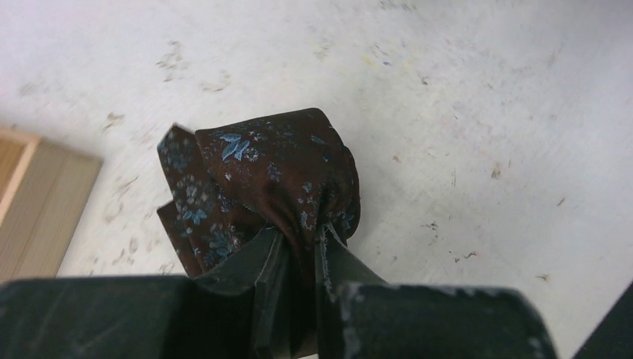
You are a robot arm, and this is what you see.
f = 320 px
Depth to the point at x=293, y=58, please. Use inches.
~10.0in
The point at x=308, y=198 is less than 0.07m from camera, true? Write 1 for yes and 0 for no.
0
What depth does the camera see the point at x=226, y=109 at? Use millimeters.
~253mm
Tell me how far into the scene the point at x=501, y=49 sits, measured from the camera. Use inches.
~9.2in
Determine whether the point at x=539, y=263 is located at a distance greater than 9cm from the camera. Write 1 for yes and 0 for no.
1
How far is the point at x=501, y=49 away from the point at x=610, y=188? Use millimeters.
~117mm
